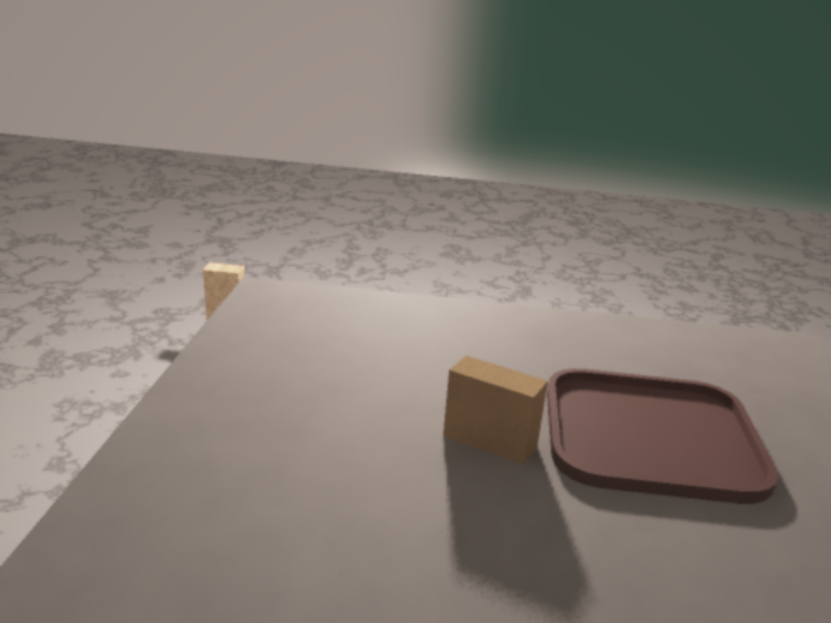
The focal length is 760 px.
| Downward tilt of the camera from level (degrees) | 24 degrees |
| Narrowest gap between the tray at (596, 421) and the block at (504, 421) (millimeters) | 13mm |
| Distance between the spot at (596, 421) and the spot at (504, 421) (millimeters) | 130mm |
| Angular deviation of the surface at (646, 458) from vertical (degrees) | 90 degrees |
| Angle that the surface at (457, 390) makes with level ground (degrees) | 90 degrees |
